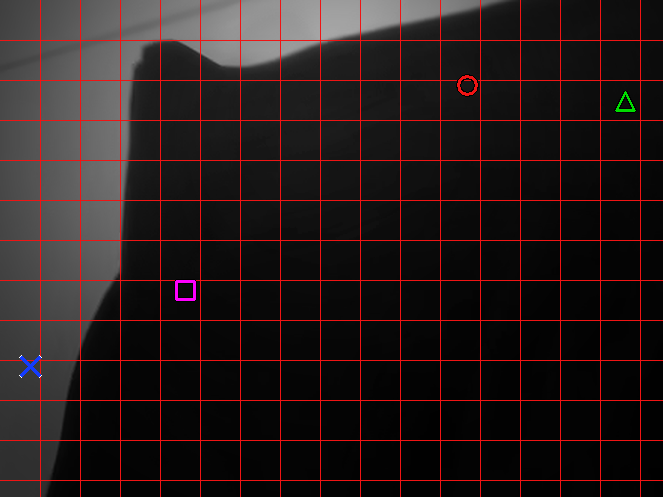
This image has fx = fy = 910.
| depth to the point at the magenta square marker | 0.384 metres. |
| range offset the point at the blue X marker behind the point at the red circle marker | 0.101 metres. |
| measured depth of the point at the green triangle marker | 0.291 metres. |
